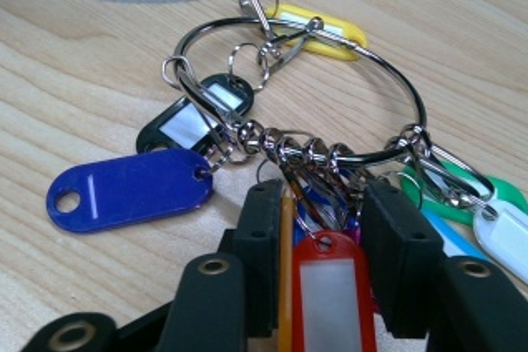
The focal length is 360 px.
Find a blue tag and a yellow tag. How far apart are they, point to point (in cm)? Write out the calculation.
Blue tag: pixel (136, 188), depth ≈ 10.9 cm
Yellow tag: pixel (319, 48), depth ≈ 15.3 cm
Gap across the image ≈ 8.4 cm
Depth gap = 15.3 - 10.9 = 4.4 cm
Total distance = √(gap across the image² + depth gap²) = √(8.4² + 4.4²) = 9.5 cm
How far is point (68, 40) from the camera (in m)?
0.137
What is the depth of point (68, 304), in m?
0.095
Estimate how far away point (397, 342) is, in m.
0.103
